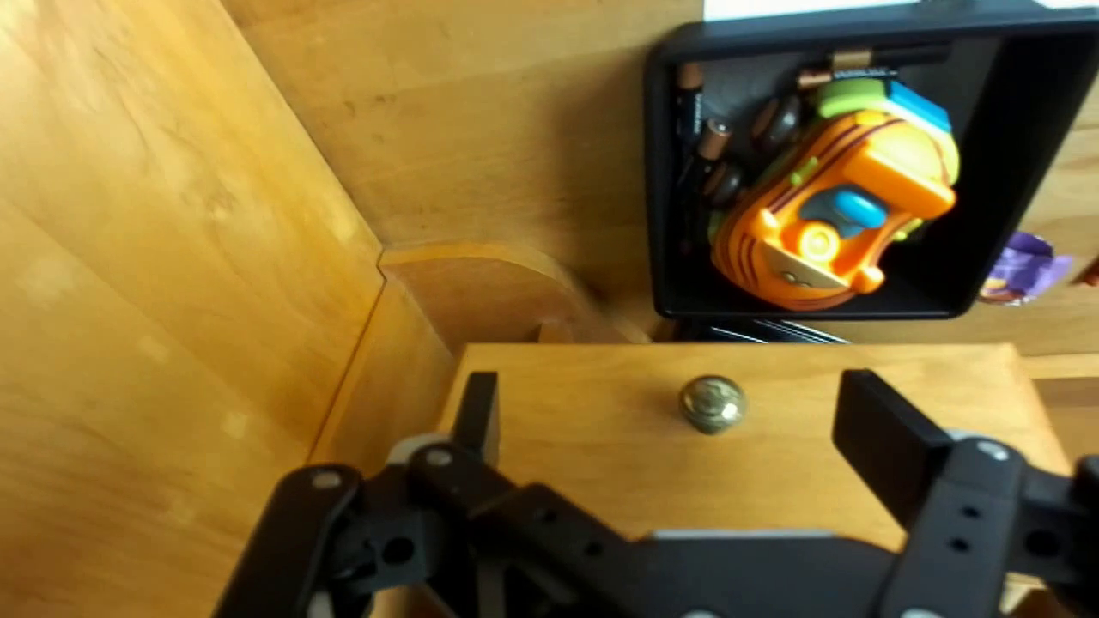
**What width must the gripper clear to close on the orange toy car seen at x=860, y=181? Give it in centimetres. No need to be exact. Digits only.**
6

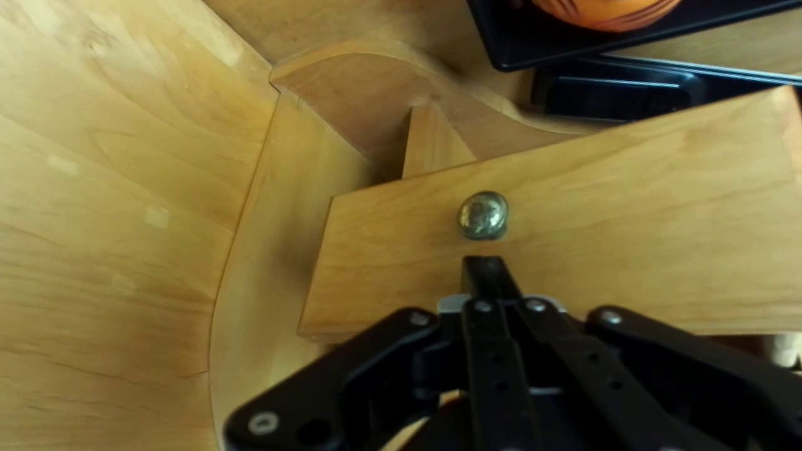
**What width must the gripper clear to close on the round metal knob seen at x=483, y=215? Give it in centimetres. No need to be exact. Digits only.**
2

